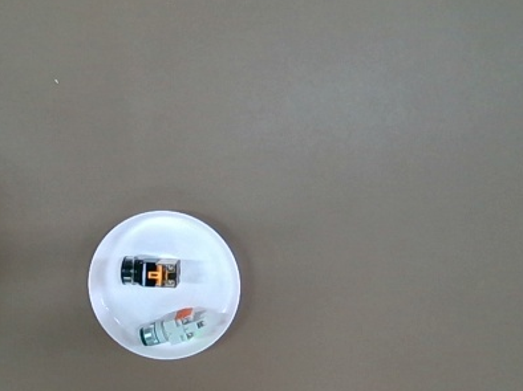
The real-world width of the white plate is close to 18 cm.
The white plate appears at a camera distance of 62 cm.
